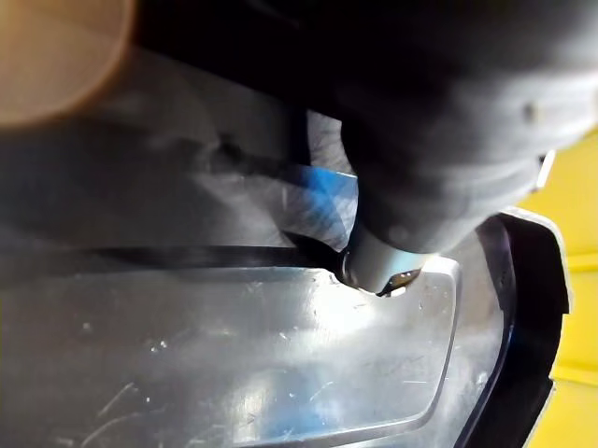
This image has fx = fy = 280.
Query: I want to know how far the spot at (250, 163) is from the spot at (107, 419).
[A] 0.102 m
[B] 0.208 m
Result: [A]
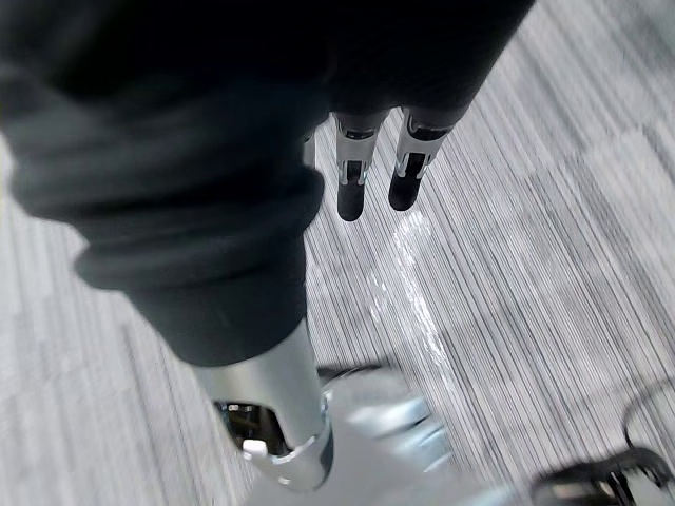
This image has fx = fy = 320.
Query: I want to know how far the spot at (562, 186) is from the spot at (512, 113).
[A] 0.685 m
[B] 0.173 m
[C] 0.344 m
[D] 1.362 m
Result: [B]
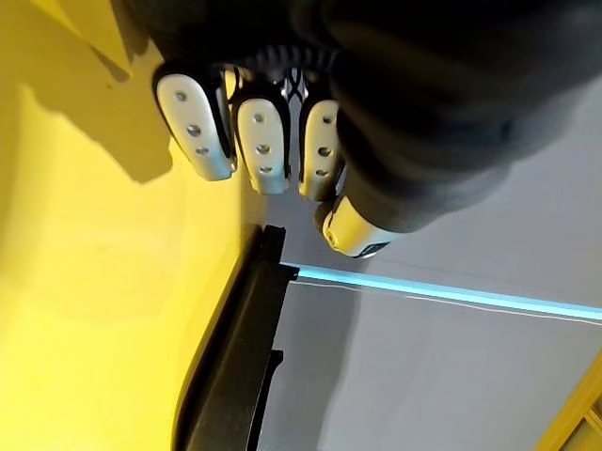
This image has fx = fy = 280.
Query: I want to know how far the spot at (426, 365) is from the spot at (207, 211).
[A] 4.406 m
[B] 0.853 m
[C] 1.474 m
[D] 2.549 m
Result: [B]
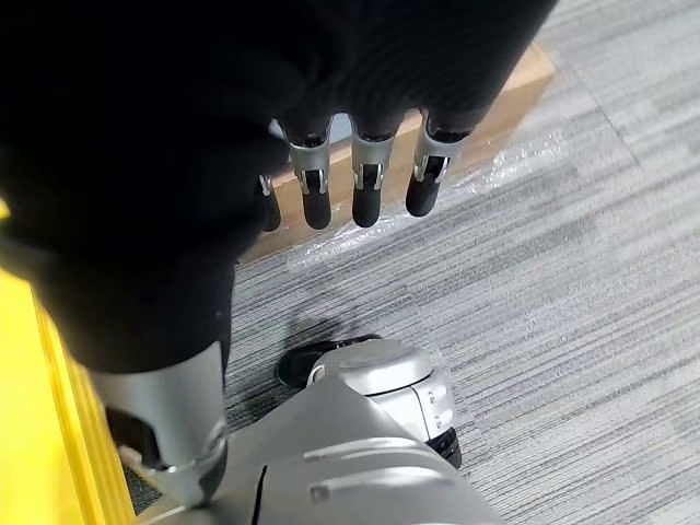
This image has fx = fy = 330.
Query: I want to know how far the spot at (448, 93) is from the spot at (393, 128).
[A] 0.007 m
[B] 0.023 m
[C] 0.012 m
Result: [B]
